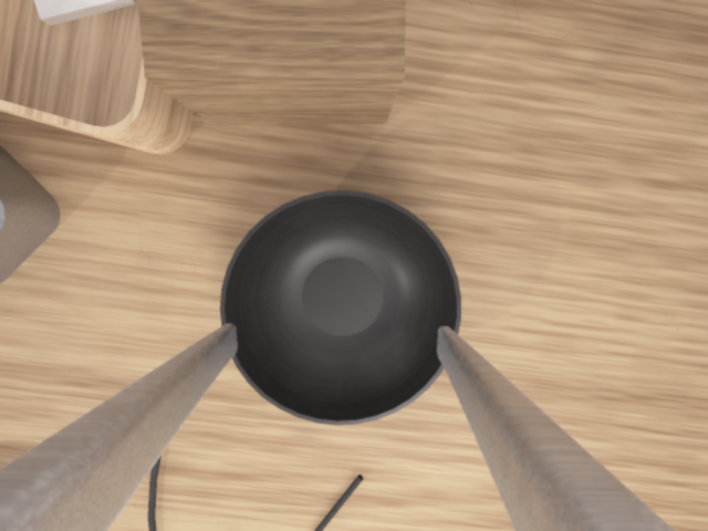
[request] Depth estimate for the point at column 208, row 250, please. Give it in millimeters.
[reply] 265 mm
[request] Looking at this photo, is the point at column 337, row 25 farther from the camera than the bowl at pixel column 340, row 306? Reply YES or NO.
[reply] NO
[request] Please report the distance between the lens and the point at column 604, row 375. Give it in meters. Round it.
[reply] 0.29 m
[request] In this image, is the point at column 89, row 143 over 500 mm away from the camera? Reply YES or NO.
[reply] NO
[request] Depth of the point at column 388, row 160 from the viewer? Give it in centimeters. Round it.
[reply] 26 cm
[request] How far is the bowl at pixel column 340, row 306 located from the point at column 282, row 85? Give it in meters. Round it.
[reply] 0.16 m
